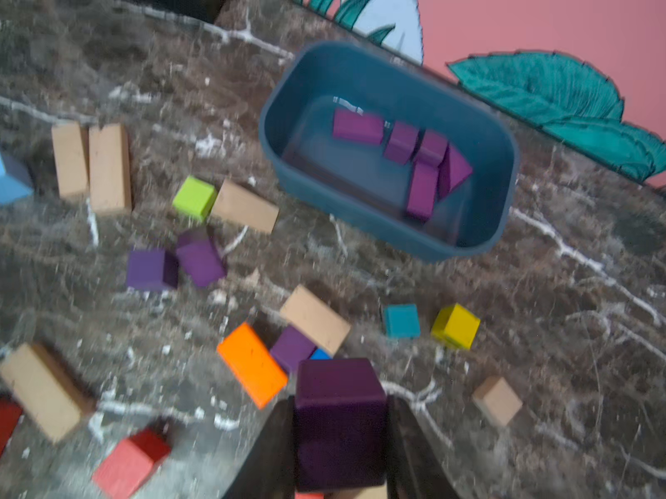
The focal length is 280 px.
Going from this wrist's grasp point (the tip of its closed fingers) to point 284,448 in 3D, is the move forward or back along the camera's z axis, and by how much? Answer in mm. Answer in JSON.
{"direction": "back", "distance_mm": 20}

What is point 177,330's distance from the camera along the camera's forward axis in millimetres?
255

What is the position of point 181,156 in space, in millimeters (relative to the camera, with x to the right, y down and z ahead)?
(-165, -93, 309)

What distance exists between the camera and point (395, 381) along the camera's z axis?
0.27 meters

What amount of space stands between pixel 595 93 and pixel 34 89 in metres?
0.66

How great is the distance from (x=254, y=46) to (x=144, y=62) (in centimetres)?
13.1

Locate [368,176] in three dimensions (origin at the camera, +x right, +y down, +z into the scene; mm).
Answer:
(41, -78, 328)

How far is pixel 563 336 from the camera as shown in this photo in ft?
1.00

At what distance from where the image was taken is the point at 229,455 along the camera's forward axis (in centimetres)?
23.2

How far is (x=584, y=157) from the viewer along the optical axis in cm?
38.5

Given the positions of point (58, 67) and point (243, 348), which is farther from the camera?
point (58, 67)

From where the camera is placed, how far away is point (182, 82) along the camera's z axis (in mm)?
337

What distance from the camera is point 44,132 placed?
296mm

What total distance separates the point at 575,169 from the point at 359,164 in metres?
0.30

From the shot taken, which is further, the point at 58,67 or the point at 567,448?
the point at 58,67

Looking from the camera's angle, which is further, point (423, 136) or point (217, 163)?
point (423, 136)

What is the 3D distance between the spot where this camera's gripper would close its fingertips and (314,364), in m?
0.02

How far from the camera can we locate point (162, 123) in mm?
318

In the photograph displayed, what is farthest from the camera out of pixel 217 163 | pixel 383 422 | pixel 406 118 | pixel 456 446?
pixel 406 118

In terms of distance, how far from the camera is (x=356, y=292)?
0.946ft

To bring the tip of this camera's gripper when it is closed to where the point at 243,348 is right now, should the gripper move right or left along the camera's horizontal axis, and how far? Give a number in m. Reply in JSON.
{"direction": "left", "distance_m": 0.076}

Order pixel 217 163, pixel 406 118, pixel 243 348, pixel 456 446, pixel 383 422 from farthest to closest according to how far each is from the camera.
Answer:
pixel 406 118 → pixel 217 163 → pixel 456 446 → pixel 243 348 → pixel 383 422

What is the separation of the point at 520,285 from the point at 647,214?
233 mm

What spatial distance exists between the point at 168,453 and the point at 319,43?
37.9cm

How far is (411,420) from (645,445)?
1.273ft

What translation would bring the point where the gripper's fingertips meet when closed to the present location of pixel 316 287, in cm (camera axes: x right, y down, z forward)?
(-1.8, -1.6, 19.1)

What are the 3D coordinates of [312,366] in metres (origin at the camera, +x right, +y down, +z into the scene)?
(-0.008, 0.042, 0.107)
